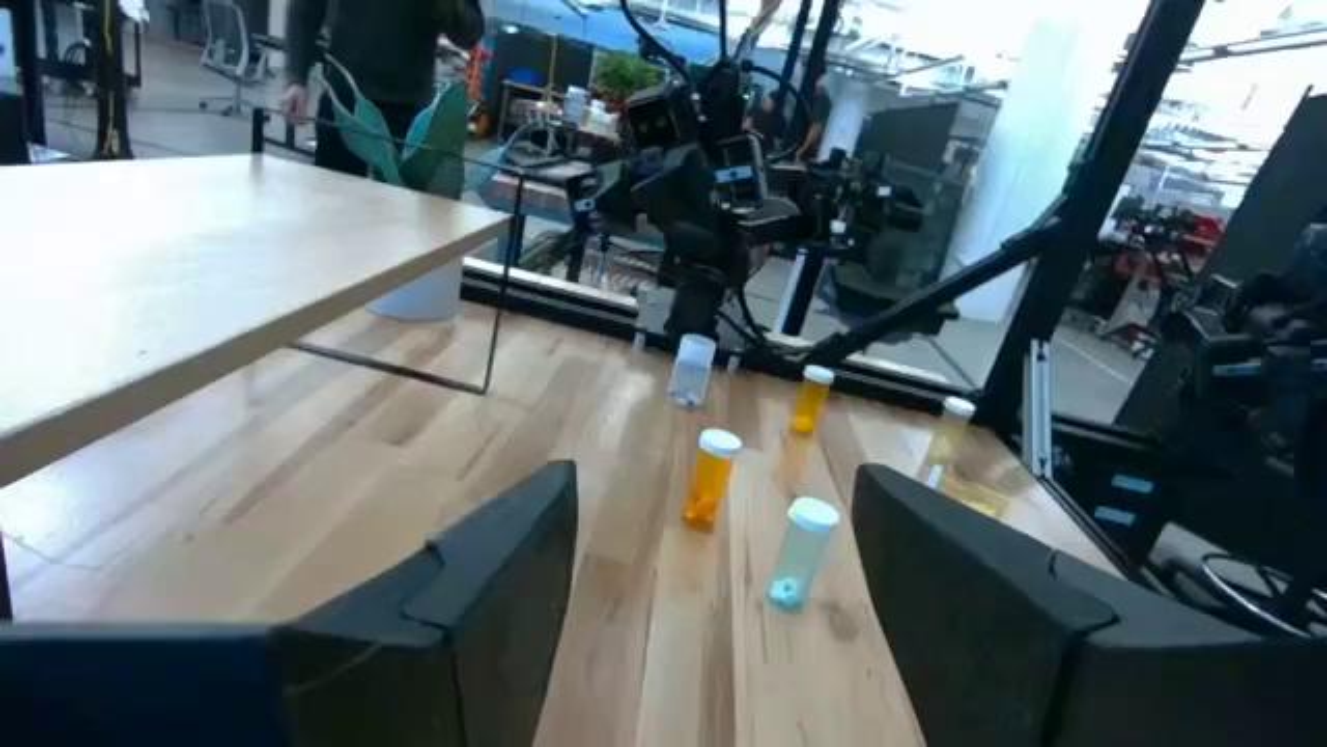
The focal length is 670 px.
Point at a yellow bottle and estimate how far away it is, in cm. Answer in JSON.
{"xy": [720, 445], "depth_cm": 43.2}
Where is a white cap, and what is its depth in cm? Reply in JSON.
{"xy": [813, 515], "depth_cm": 36.9}
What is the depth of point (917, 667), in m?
0.085
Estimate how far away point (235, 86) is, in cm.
418.0
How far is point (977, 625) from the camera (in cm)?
7.2
